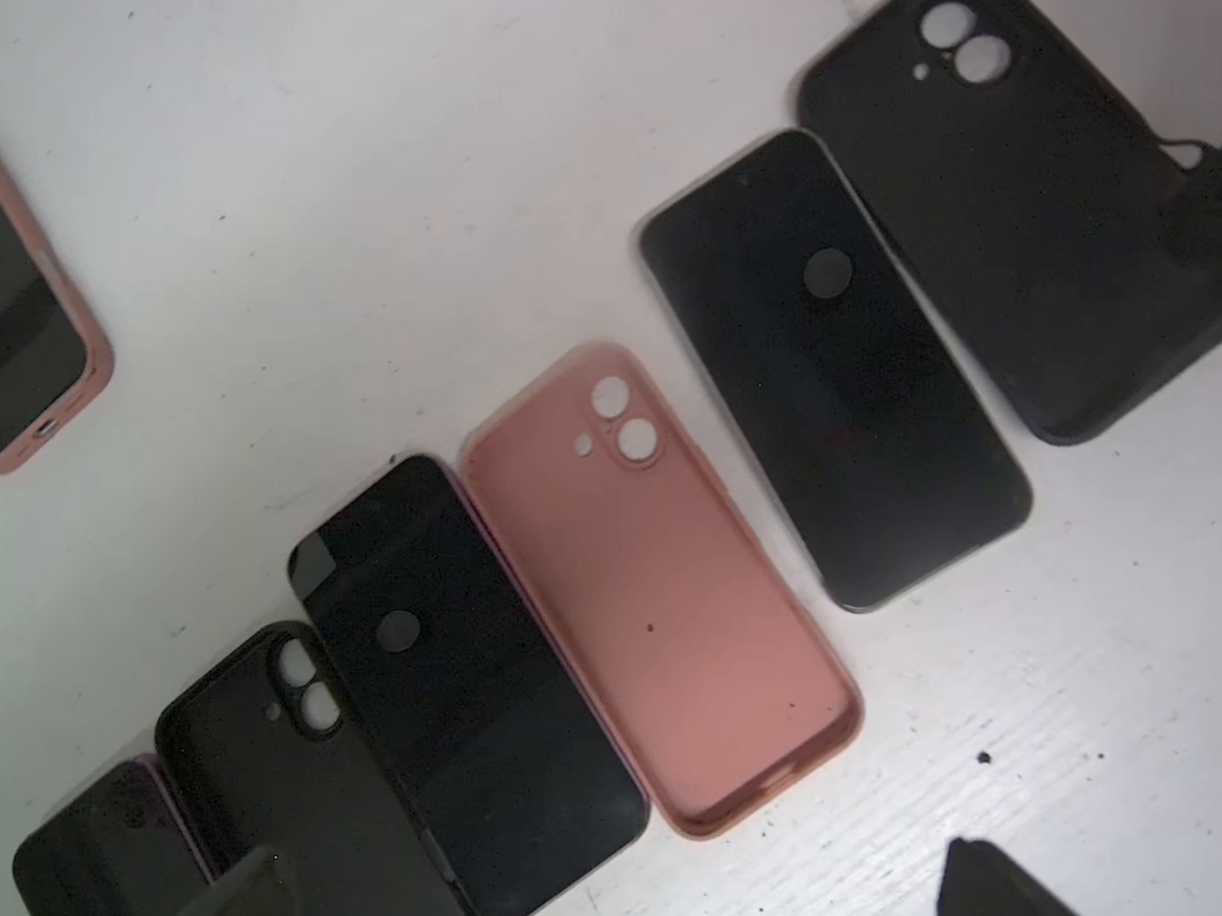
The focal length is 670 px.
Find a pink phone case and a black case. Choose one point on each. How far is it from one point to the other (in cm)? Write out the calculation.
Pink phone case: at (718, 682), depth ≈ 22.4 cm
Black case: at (1014, 177), depth ≈ 22.2 cm
Difference across the image ≈ 18.6 cm
Depth difference = 22.4 - 22.2 = 0.2 cm
Total distance = sqrt(difference across the image^2 + depth difference^2) = sqrt(18.6^2 + 0.2^2) = 18.6 cm
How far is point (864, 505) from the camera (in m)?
0.221
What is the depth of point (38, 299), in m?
0.271
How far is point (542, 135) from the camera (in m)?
0.254
